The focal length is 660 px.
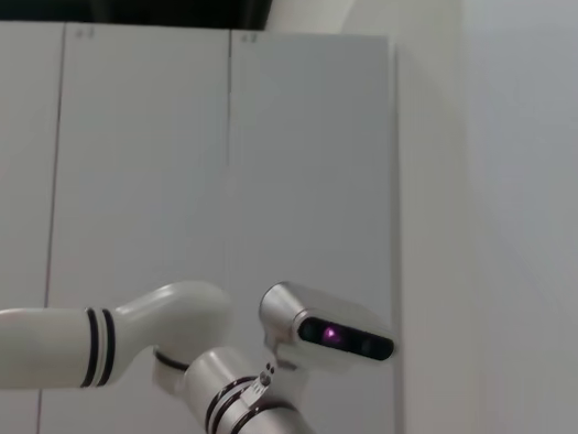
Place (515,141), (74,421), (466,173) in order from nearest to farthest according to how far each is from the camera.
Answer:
1. (515,141)
2. (466,173)
3. (74,421)

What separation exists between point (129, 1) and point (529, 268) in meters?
3.900

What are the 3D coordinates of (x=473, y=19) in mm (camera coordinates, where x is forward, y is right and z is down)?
(1009, 280, -299)

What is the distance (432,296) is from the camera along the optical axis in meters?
1.226

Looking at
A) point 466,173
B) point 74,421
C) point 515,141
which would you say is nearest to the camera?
point 515,141

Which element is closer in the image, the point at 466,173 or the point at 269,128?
the point at 466,173

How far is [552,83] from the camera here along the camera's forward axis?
2.624 ft

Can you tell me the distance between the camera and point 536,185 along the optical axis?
32.60 inches

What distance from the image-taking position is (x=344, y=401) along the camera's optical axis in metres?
1.373

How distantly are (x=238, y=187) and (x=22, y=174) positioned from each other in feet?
1.472

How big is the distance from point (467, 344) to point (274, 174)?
1.903 feet

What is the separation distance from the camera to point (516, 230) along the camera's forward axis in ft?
2.865

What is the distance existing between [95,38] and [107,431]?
0.832 m

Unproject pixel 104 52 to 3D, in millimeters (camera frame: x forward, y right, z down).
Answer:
(1480, -405, -361)

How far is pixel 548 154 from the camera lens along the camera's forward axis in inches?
31.62

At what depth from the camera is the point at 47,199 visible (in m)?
1.413

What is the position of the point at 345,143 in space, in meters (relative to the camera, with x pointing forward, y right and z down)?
(1.467, 0.124, -0.162)

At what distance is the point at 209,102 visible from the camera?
58.04 inches

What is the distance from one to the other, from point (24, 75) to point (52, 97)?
76 millimetres

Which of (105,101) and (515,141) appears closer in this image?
(515,141)

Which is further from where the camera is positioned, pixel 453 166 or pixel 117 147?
pixel 117 147

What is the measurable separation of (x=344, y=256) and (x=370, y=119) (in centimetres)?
31.2

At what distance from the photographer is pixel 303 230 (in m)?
1.432
